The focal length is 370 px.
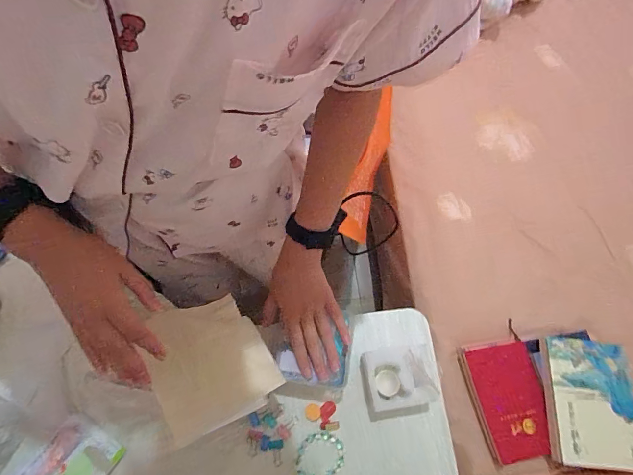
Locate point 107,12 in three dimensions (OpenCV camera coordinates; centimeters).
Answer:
(-9.6, -10.3, 17.1)

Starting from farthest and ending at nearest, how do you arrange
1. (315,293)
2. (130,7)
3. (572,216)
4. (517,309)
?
(572,216) > (517,309) > (315,293) > (130,7)

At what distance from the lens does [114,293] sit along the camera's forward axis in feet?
1.250

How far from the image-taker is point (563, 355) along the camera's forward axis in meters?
0.761

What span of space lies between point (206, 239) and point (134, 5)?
1.118 feet

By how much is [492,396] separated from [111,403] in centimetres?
73.4

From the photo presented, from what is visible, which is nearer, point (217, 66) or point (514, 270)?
point (217, 66)

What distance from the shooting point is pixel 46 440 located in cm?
51.8

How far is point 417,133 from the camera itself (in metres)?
1.001

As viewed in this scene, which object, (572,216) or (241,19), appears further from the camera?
(572,216)

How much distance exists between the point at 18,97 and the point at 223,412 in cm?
36.3

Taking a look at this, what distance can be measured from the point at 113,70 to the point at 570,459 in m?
0.933

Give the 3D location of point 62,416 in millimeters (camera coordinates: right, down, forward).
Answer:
(-365, 258, 537)

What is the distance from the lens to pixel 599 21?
136.9 centimetres

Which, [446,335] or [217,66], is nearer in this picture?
[217,66]

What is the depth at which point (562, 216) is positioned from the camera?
1106 millimetres

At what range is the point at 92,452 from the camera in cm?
52.0

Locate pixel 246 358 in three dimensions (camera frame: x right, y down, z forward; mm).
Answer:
(-85, 148, 456)

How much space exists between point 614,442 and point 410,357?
1.721 feet

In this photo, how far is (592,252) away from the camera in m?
1.036

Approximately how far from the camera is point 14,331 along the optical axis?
1.948 feet

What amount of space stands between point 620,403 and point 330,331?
2.191 ft

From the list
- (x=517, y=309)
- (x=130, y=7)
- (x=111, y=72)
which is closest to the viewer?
(x=130, y=7)
